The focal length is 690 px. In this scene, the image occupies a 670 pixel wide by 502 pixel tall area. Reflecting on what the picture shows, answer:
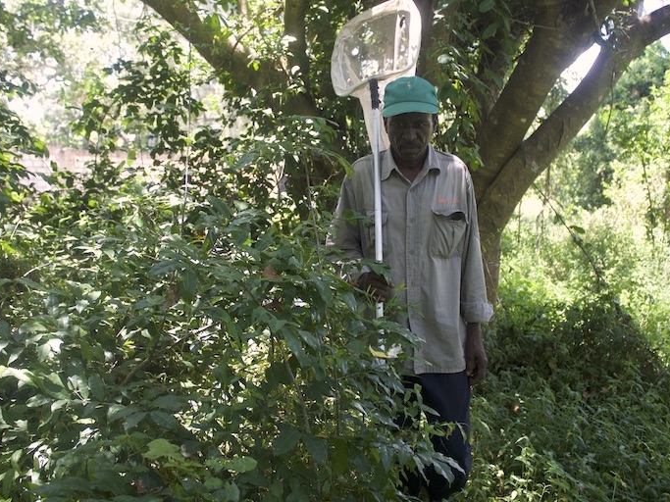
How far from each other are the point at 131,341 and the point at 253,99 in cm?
267

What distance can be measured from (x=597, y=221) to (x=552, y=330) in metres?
4.83

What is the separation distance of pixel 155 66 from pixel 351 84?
1.75m

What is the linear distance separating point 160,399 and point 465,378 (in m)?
1.54

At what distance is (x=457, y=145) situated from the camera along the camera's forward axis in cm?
425

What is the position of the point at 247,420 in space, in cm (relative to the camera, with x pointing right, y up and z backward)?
(-23, -45, -182)

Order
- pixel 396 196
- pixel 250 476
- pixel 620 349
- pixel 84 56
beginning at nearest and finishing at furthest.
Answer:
1. pixel 250 476
2. pixel 396 196
3. pixel 620 349
4. pixel 84 56

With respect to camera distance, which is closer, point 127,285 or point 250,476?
point 250,476

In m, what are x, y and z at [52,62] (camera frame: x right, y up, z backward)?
(-8.22, 5.49, -20.10)

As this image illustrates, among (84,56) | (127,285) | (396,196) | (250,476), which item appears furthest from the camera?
(84,56)

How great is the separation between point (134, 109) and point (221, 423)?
3102 millimetres

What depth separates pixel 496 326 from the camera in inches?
215

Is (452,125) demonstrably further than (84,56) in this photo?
No

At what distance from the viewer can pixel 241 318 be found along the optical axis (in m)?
1.74

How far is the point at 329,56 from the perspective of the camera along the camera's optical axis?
4.93 metres

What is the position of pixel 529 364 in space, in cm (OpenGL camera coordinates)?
(146, -85, -521)

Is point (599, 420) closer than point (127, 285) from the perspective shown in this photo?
No

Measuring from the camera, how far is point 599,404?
465 centimetres

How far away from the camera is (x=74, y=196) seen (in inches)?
173

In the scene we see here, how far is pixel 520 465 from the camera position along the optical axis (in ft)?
12.0

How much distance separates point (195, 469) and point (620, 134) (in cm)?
815

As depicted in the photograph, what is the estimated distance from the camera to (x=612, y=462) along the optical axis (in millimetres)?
3660

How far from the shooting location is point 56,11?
7161mm
